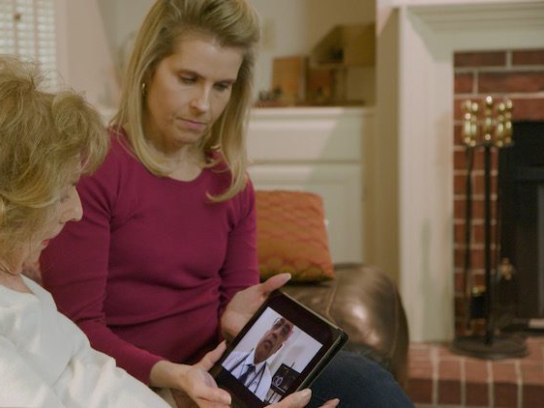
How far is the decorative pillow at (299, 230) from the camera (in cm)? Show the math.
Edge pixels: (294, 190), (294, 282)
Physical size ≈ 24.7 cm
Size in the image = 282 − 190 = 92 px
Focal length ≈ 950 px
Depth = focal length × physical size ÷ size in the image = 950 × 24.7 ÷ 92 = 255.1 cm
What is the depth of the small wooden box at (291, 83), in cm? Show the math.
Edge pixels: (289, 55), (289, 105)
Physical size ≈ 20.8 cm
Size in the image = 105 − 55 = 50 px
Depth = focal length × physical size ÷ size in the image = 950 × 20.8 ÷ 50 = 395.2 cm
